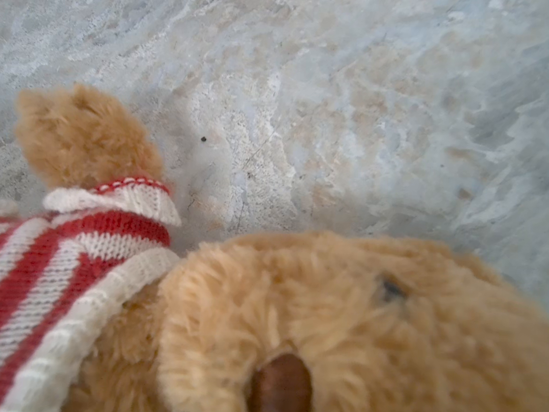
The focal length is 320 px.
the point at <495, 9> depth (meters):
0.174
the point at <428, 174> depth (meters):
0.150
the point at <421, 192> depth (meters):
0.148
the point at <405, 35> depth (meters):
0.176
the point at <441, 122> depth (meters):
0.158
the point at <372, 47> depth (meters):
0.176
